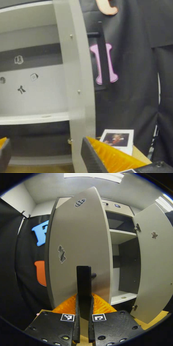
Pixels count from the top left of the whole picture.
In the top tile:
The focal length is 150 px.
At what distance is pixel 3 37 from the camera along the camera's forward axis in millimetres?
666

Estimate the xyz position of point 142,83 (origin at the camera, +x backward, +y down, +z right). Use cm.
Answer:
(-106.4, -3.2, 43.0)

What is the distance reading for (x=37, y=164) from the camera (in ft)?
1.798

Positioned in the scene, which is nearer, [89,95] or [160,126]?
[89,95]

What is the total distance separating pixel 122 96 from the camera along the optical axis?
1020 millimetres

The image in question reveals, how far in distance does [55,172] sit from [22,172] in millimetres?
168

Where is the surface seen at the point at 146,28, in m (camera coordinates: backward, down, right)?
(-1.023, -0.503, 0.510)

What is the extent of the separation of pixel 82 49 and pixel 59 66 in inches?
23.32

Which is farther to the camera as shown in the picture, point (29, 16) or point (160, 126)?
point (160, 126)

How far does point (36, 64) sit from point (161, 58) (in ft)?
2.920

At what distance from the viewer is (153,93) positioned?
3.635 feet

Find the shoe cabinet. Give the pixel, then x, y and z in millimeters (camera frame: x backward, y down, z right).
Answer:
[7, 54], at (-688, -203, -406)

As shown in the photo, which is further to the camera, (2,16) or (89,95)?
(2,16)

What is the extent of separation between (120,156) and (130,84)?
0.973 metres

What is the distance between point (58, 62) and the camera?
0.767 meters

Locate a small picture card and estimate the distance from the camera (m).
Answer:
(117, 139), 0.733 m

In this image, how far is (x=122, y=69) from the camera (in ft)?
3.286

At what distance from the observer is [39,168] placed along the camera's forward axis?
613 mm

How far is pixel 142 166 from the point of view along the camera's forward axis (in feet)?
0.278
